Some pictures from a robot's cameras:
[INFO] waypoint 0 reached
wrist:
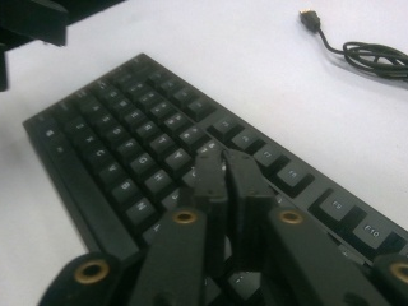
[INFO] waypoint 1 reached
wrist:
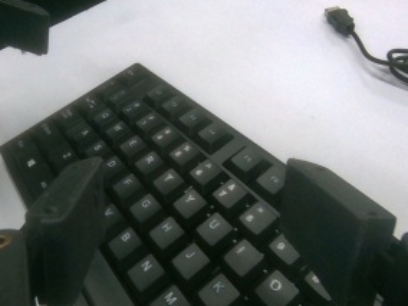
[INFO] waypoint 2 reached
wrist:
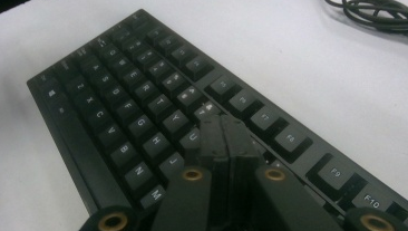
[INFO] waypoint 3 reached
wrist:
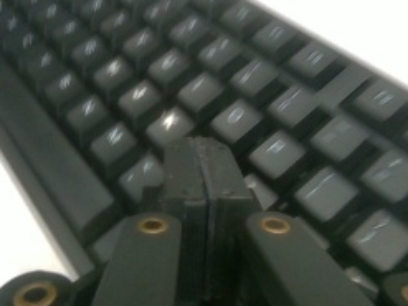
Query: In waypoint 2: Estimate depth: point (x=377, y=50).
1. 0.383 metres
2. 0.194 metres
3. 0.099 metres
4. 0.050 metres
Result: 2. 0.194 metres
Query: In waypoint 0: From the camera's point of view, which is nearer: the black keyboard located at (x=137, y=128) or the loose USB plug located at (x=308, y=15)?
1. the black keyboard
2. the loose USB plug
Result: 1. the black keyboard
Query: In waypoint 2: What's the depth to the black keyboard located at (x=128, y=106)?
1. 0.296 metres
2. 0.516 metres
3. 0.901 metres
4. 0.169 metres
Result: 4. 0.169 metres
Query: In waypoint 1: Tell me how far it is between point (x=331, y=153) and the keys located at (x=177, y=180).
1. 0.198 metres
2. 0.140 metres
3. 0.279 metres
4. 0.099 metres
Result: 4. 0.099 metres
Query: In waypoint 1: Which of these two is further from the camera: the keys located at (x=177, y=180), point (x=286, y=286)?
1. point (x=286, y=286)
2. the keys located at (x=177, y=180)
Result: 2. the keys located at (x=177, y=180)
